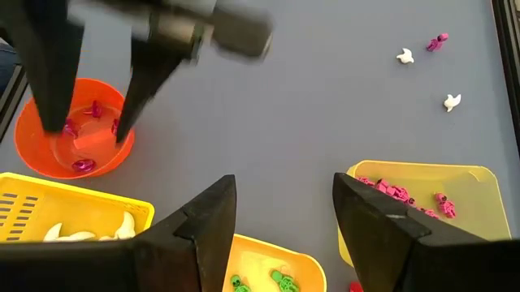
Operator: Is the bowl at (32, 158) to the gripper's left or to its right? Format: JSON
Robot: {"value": "left"}
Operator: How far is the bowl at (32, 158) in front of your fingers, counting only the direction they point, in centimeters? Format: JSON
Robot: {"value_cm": 16.1}
